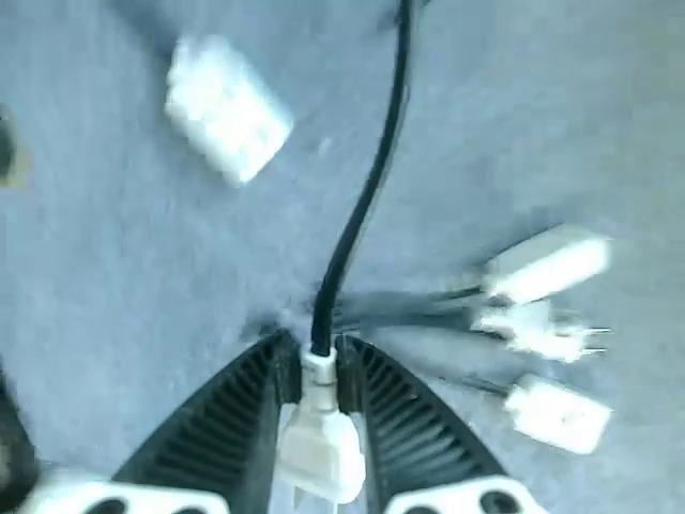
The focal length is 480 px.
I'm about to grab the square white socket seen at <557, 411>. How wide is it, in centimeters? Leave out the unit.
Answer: 3.3
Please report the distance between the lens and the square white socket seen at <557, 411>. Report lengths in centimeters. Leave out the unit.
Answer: 26.6
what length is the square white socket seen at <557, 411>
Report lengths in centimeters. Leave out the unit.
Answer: 5.6
